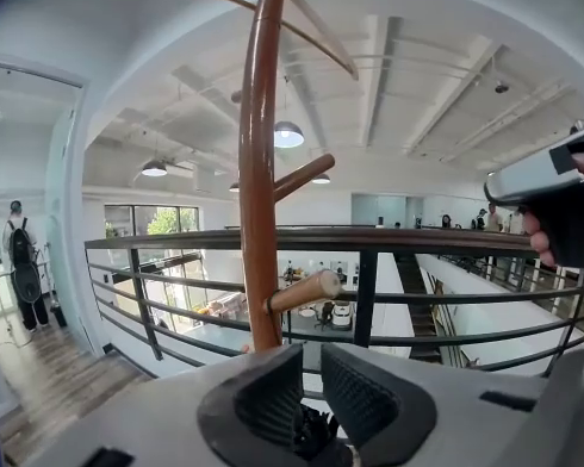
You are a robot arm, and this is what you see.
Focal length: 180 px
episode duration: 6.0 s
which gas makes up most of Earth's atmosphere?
Nitrogen

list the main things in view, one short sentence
There's a wooden post with pegs, black gripper fingers, a railing, hanging lamps, windows, stairs and some people.

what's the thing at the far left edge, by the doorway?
It's a person standing with a dark backpack on.

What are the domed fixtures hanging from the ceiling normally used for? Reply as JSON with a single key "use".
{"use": "lighting the room"}

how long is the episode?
6.0 s

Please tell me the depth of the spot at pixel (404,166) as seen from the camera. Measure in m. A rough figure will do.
Approx. 4.7 m

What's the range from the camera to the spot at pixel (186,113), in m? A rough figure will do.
Approx. 2.9 m

